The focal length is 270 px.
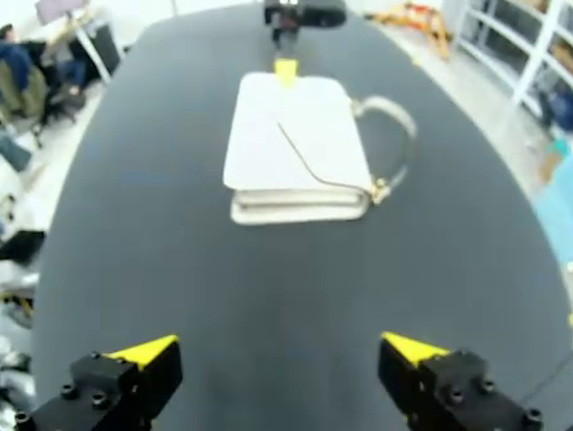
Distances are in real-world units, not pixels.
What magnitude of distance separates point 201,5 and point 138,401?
3161 millimetres

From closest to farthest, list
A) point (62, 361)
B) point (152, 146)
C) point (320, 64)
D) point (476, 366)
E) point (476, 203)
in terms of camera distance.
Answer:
point (476, 366), point (62, 361), point (476, 203), point (152, 146), point (320, 64)

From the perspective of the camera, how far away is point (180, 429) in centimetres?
17.0

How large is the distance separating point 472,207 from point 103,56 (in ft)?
10.009

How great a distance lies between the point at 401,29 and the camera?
8.613 ft

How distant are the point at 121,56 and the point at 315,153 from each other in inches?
118.52

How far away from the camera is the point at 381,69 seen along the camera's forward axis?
47.1 centimetres

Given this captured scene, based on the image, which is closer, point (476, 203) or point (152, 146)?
point (476, 203)

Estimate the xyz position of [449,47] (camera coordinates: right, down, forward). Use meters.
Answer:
(2.000, -2.114, 2.510)

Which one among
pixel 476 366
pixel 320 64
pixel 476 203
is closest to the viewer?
pixel 476 366

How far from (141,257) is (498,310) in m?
0.391

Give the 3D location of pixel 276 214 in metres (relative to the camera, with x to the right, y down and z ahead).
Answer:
(-0.010, -0.001, 0.280)

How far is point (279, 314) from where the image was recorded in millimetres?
230

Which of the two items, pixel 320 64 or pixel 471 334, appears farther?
pixel 320 64

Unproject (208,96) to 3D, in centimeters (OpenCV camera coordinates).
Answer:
(-12.6, -19.6, 41.1)

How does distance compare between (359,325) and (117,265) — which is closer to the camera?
(359,325)

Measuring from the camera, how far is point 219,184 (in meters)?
0.308

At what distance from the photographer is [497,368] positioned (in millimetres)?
190

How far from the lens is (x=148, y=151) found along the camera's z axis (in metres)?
0.345

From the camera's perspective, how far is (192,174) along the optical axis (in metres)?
0.318

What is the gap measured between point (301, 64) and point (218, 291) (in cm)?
43.2

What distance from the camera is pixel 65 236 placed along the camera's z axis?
27.2cm

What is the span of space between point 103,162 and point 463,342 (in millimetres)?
506
